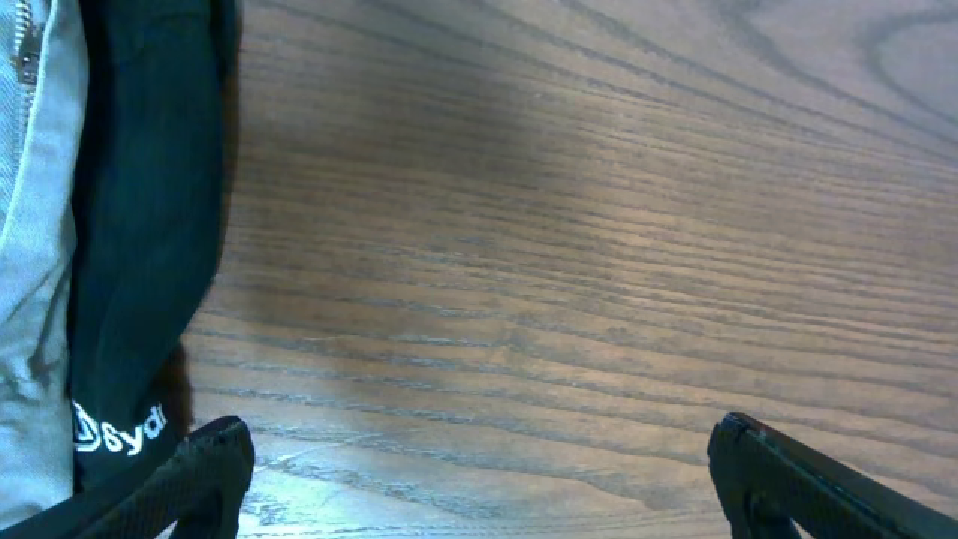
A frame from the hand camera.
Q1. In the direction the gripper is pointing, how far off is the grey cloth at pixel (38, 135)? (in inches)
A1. 2.7

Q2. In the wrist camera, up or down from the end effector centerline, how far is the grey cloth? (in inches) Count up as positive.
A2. +1.8

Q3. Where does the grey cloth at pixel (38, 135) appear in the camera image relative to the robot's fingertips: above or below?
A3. above

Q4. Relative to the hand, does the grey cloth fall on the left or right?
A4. left

